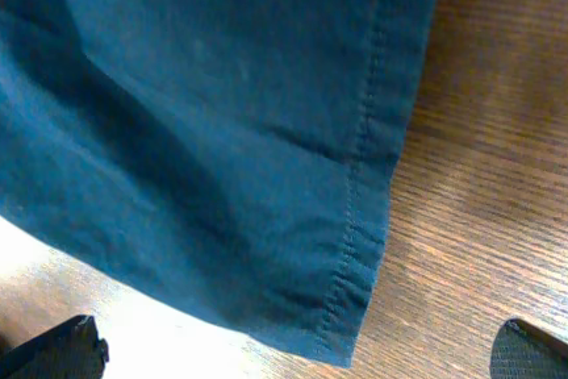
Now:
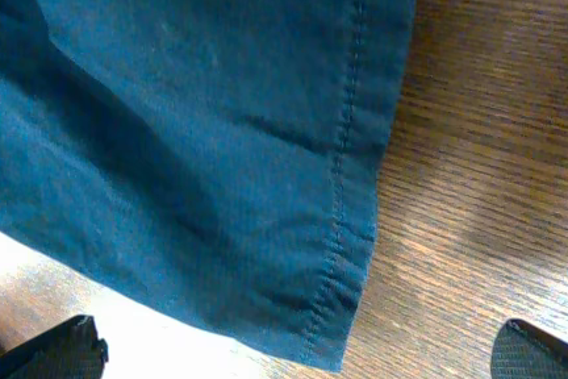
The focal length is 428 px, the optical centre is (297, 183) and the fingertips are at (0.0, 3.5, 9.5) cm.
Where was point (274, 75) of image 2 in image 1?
[298, 90]
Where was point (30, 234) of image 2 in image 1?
[54, 235]
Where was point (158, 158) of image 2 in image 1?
[183, 164]
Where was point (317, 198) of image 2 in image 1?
[333, 203]
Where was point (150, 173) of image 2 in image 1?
[174, 177]
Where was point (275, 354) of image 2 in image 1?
[288, 350]
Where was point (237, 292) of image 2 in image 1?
[253, 291]
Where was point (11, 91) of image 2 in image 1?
[44, 99]
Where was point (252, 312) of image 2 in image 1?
[268, 310]
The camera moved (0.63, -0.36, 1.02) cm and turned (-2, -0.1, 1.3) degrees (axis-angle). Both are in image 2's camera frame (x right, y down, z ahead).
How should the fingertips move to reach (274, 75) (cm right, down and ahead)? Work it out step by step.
In image 1: (298, 90)
Lens distortion: small
Corrected for the turn = (298, 90) rotated by (2, 0.1, -1.3) degrees = (296, 74)
Disparity in x = 296 − 274 = 22 px
Pixels from centre = 296 − 297 = -1 px
Depth = (focal length × move right − pixels from centre × move ahead) / disparity = (428 × 0.63 − (-1) × 1.02) / 22 = (269.64 − (-1.02)) / 22 = 270.66 / 22 = 12.3 cm
Right of the camera = (x − centre x) × depth / focal length = (274 − 297) × 12.3 / 428 = -0.7 cm
Down from the camera = (y − centre y) × depth / focal length = (75 − 183) × 12.3 / 428 = -3.1 cm
From the fingertips = (right, down, depth) − fingertips = (-0.7, -3.1, 12.3) − (0.0, 3.5, 9.5) = (-0.7, -6.6, 2.8) cm
Between the fingers? no
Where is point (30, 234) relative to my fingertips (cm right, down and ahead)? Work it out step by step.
In image 1: (54, 235)
Lens distortion: small
Corrected for the turn = (54, 235) rotated by (2, 0.1, -1.3) degrees = (57, 225)
Disparity in x = 57 − 30 = 27 px
Pixels from centre = 57 − 297 = -240 px
Depth = (focal length × move right − pixels from centre × move ahead) / disparity = (428 × 0.63 − (-240) × 1.02) / 27 = (269.64 − (-244.8)) / 27 = 514.44 / 27 = 19.1 cm
Right of the camera = (x − centre x) × depth / focal length = (30 − 297) × 19.1 / 428 = -11.9 cm
Down from the camera = (y − centre y) × depth / focal length = (234 − 183) × 19.1 / 428 = 2.3 cm
From the fingertips = (right, down, depth) − fingertips = (-11.9, 2.3, 19.1) − (0.0, 3.5, 9.5) = (-11.9, -1.2, 9.6) cm
Between the fingers? no
